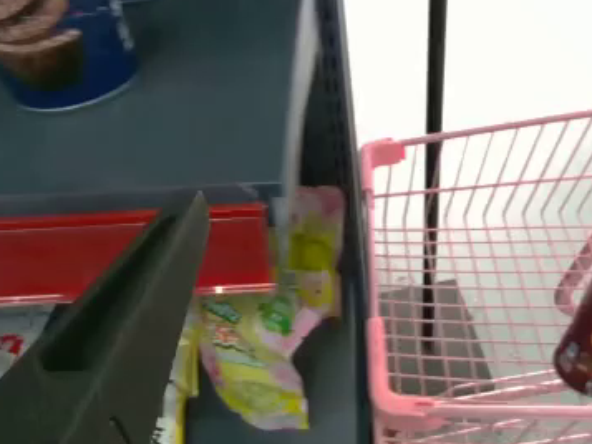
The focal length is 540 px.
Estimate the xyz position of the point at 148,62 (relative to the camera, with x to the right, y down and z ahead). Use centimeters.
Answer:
(-7.8, -8.6, 30.9)

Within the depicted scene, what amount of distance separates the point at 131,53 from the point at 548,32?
220.7cm

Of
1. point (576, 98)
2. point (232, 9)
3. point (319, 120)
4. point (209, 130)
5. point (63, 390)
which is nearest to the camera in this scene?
point (63, 390)

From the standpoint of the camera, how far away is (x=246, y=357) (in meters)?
0.509

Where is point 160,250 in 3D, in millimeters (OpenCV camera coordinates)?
(-25, 6, 108)

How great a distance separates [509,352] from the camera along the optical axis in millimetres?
1031

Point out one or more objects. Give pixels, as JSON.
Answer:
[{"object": "pink wire cart", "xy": [558, 264]}]

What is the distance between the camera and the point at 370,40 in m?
2.207

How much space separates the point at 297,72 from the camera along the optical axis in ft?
0.960

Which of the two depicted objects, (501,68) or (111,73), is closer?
(111,73)

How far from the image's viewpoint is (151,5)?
36.3 centimetres

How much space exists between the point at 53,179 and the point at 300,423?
0.403 meters

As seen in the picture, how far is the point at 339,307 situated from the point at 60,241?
0.453 m

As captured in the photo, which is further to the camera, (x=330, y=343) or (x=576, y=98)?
(x=576, y=98)

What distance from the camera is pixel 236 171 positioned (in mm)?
230

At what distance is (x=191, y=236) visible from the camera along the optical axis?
0.119m

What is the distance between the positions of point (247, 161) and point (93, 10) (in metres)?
0.102

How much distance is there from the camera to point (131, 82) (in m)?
0.293
